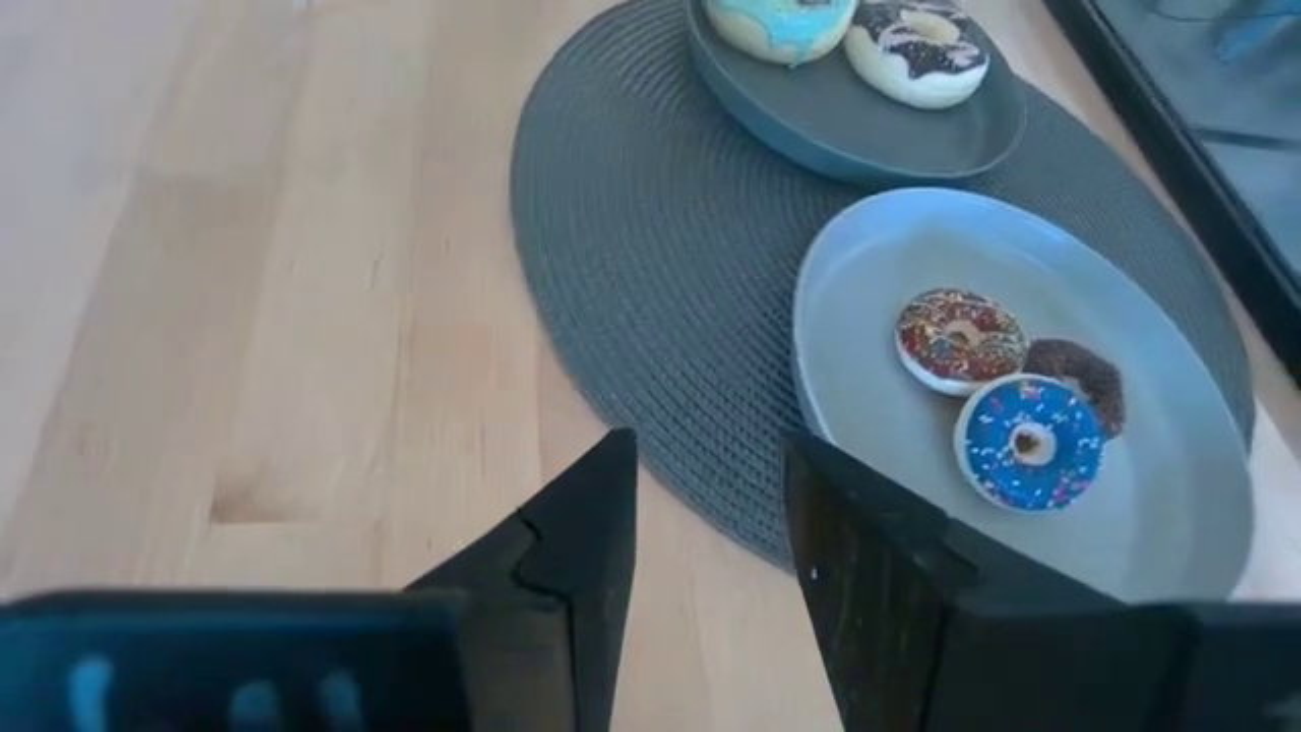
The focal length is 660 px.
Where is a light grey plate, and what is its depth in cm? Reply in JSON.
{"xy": [1149, 539], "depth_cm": 25.2}
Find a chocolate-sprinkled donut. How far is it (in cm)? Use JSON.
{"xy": [1060, 358], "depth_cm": 26.4}
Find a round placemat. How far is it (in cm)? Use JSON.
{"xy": [671, 216], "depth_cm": 28.5}
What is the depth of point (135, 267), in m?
0.217
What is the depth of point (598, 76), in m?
0.320
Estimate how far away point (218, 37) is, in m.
0.277
